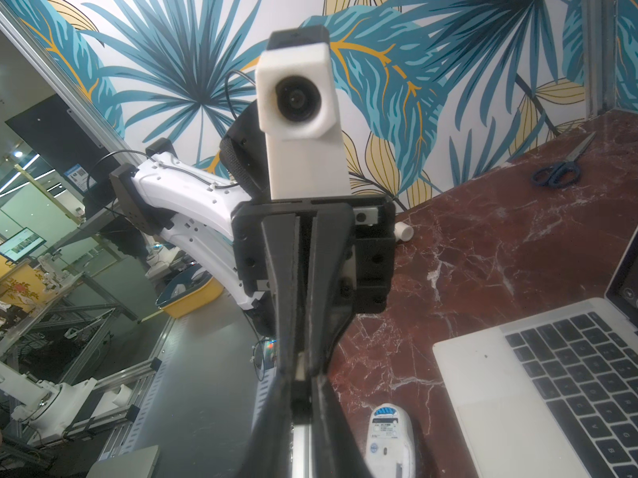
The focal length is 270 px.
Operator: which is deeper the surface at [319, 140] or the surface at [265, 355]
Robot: surface at [265, 355]
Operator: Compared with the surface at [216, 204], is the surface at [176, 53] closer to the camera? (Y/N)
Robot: N.
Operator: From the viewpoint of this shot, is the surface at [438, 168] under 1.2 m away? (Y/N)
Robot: Y.
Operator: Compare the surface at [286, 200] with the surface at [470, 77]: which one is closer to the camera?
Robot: surface at [286, 200]
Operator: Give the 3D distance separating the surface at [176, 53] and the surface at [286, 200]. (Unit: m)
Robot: 0.598
